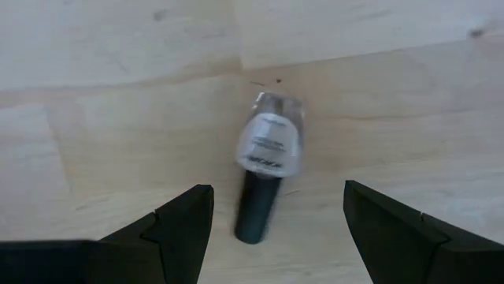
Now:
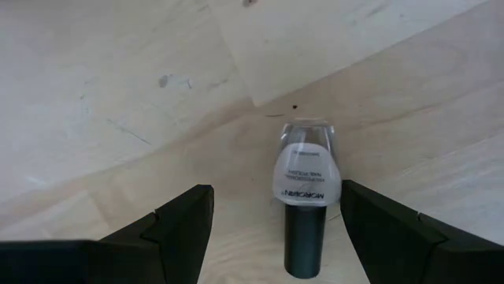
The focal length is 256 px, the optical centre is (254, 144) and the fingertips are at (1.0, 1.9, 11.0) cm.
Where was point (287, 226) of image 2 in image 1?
[242, 192]
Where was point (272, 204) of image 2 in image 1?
[230, 167]
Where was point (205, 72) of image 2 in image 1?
[204, 22]
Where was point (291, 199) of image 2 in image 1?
[251, 165]
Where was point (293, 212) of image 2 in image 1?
[251, 178]
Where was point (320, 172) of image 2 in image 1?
[283, 143]
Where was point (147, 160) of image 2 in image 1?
[119, 90]
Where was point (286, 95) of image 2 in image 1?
[273, 67]
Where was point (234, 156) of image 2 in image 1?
[207, 111]
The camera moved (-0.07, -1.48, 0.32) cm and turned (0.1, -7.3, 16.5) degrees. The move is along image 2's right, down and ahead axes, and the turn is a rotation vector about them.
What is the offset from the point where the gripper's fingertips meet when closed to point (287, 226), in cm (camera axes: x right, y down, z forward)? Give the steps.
Same point in image 1: (242, 192)
Lens distortion: small
Corrected for the turn = (242, 192) rotated by (-0.1, 7.3, -16.5) degrees = (289, 189)
Disparity in y = 189 − 226 = -37 px
Pixels from centre = 189 − 144 = 45 px
Depth = (focal length × move down − pixels from centre × move ahead) ÷ disparity = (256 × (-1.48) − 45 × 0.32) ÷ (-37) = (-378.88 − 14.4) ÷ (-37) = -393.28 ÷ (-37) = 10.6 cm
Right of the camera = (x − centre x) × depth ÷ focal length = (287 − 254) × 10.6 ÷ 256 = 1.4 cm
Down from the camera = (y − centre y) × depth ÷ focal length = (226 − 144) × 10.6 ÷ 256 = 3.4 cm
From the fingertips = (right, down, depth) − fingertips = (1.4, 3.4, 10.6) − (1.0, 1.9, 11.0) = (0.4, 1.5, -0.4) cm
If I closed now, would that point be between the fingertips? maybe
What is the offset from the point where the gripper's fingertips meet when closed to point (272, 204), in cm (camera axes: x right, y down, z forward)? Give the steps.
Same point in image 1: (230, 167)
Lens distortion: small
Corrected for the turn = (230, 167) rotated by (-0.1, 7.3, -16.5) degrees = (270, 169)
Disparity in y = 169 − 204 = -35 px
Pixels from centre = 169 − 144 = 25 px
Depth = (focal length × move down − pixels from centre × move ahead) ÷ disparity = (256 × (-1.48) − 25 × 0.32) ÷ (-35) = (-378.88 − 8) ÷ (-35) = -386.88 ÷ (-35) = 11.1 cm
Right of the camera = (x − centre x) × depth ÷ focal length = (272 − 254) × 11.1 ÷ 256 = 0.8 cm
Down from the camera = (y − centre y) × depth ÷ focal length = (204 − 144) × 11.1 ÷ 256 = 2.6 cm
From the fingertips = (right, down, depth) − fingertips = (0.8, 2.6, 11.1) − (1.0, 1.9, 11.0) = (-0.2, 0.7, 0.1) cm
If I closed now, would that point be between the fingertips? yes
